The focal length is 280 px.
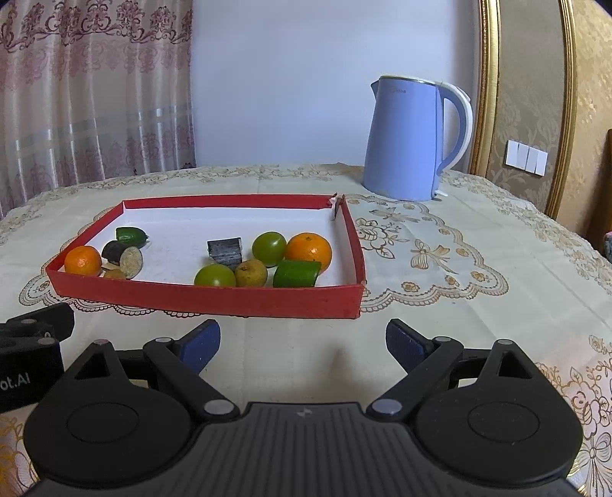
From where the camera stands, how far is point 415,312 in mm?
232

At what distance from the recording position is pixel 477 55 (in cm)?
65.7

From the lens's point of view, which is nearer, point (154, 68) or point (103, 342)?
point (103, 342)

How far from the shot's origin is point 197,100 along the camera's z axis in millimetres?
1135

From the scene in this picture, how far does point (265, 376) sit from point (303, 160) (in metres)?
1.079

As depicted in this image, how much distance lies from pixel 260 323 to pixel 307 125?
3.375ft

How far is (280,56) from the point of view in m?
0.951

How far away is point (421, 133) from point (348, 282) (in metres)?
0.342

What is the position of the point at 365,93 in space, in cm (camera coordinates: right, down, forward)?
(23.2, -60.9, 94.1)

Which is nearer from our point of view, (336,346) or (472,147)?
(336,346)

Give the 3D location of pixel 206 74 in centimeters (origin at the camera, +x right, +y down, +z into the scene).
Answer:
(-44.2, -81.8, 106.3)

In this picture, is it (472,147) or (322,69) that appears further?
(322,69)

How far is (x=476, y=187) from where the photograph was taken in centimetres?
62.4

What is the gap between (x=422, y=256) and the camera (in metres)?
0.314

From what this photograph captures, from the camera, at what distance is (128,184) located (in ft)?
1.761

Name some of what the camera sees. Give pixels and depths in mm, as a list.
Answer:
- green fruit [214, 276]: 218 mm
- red tray [214, 296]: 209 mm

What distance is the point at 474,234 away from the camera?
1.228 feet

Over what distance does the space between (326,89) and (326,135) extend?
0.628ft
